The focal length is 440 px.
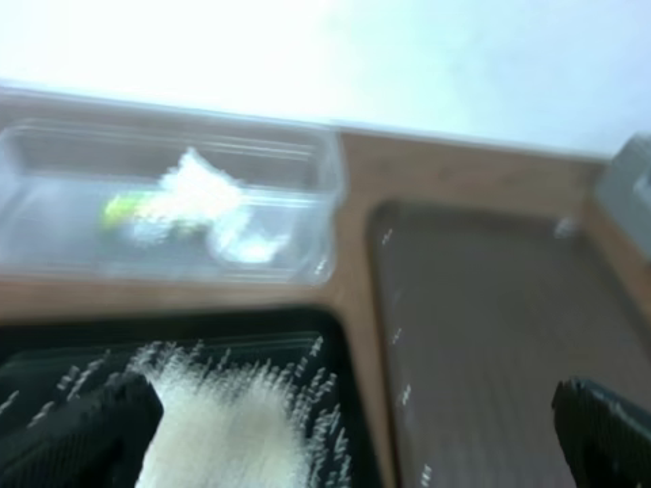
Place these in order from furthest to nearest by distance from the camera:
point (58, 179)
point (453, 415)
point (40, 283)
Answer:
1. point (58, 179)
2. point (40, 283)
3. point (453, 415)

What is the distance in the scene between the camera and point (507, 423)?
0.36 metres

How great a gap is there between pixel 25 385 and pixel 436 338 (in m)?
0.33

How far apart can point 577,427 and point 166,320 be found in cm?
34.8

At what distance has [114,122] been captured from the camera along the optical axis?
444mm

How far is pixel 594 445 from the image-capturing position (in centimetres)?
7.6

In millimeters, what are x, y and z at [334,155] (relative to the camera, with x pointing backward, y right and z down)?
(-427, 9, -86)

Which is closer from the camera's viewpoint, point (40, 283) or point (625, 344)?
point (40, 283)

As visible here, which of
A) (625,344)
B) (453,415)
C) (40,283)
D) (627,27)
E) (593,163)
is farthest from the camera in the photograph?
(593,163)

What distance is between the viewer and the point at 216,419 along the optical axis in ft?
1.08

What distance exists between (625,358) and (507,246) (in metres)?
0.17

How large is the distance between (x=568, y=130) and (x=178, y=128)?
0.62 metres

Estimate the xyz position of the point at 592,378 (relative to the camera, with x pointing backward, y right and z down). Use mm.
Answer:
(-398, 252, 128)

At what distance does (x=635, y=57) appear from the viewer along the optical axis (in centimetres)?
63.6

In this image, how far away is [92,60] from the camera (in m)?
0.60

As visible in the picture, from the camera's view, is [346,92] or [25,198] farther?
[346,92]

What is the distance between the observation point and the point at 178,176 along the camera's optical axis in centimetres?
44.0

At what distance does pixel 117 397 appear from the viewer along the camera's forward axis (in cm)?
8.2

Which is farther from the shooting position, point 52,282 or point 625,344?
point 625,344

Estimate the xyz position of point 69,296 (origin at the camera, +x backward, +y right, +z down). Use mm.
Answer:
(-394, -221, 45)

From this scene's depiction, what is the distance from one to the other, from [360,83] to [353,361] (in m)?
0.44

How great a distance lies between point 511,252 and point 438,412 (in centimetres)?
24.4

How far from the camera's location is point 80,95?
634 millimetres
